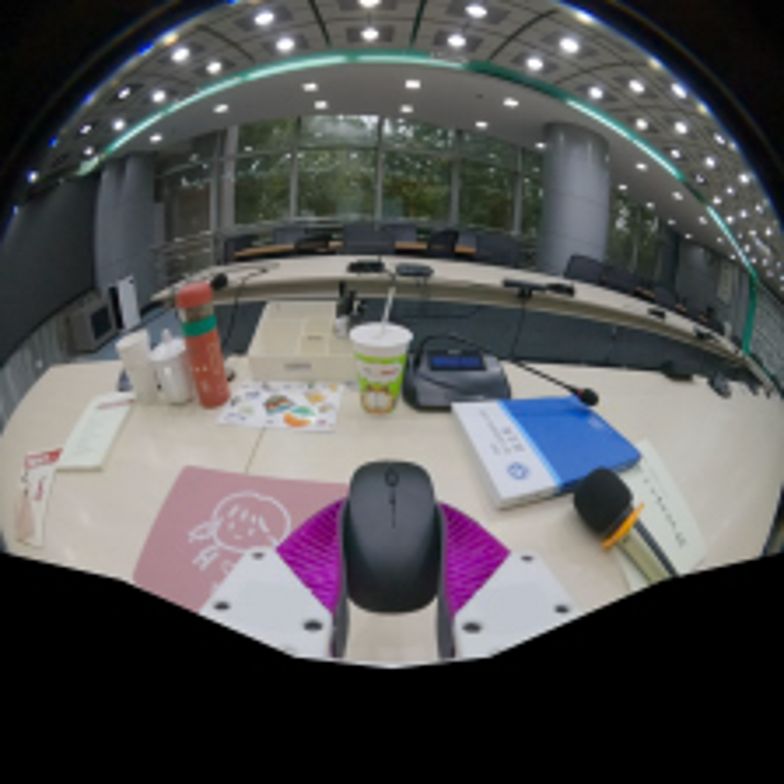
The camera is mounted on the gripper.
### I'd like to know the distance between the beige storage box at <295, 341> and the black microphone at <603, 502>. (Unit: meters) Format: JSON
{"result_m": 0.590}

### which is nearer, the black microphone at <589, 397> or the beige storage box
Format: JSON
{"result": "black microphone"}

